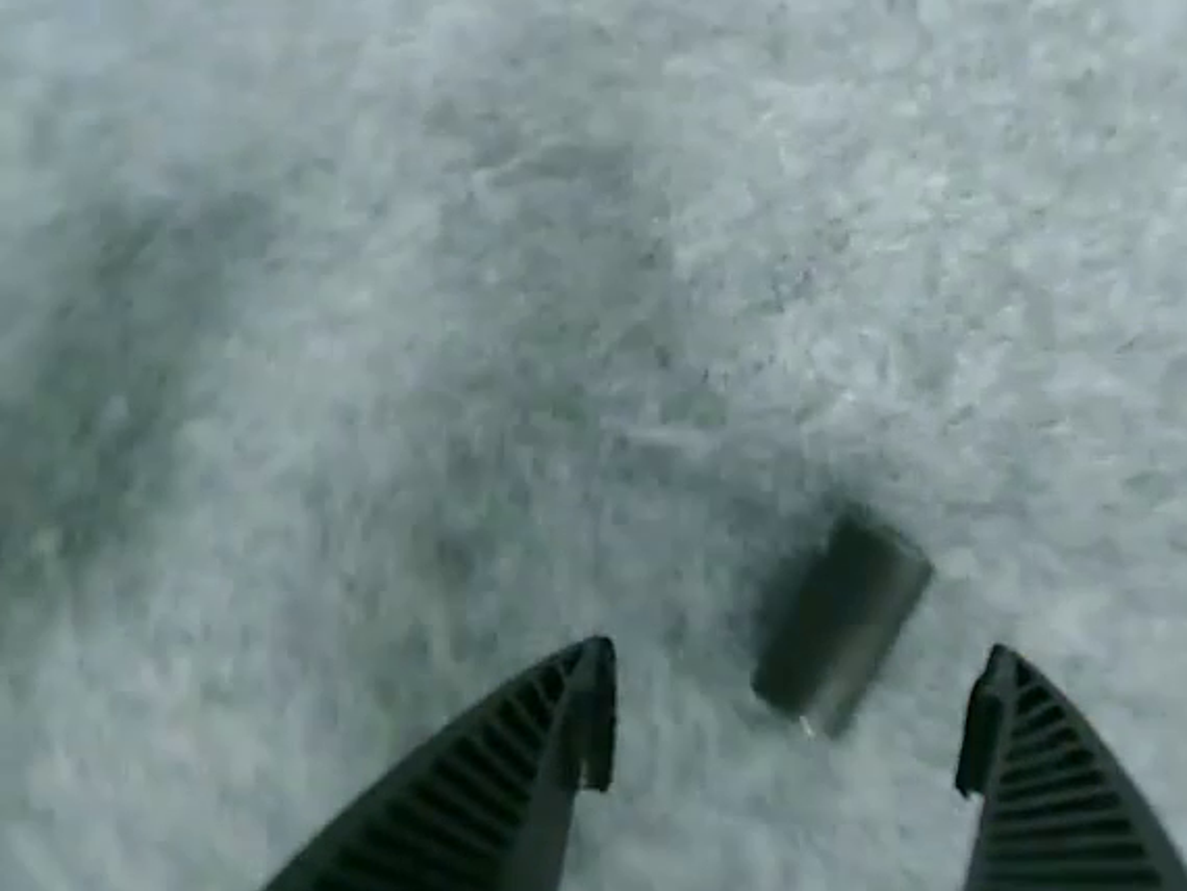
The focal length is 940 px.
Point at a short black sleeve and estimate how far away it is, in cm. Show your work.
Pixel: (838, 617)
Edge pixels: (792, 715), (893, 531)
Size in the image = √((893 − 792)² + (715 − 531)²) = 210 px
True size ≈ 3.4 cm
Depth = focal length × true size ÷ size in the image = 940 × 3.4 ÷ 210 = 15.2 cm
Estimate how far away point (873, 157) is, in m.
0.182
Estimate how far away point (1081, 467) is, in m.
0.160
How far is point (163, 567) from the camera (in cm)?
20.3
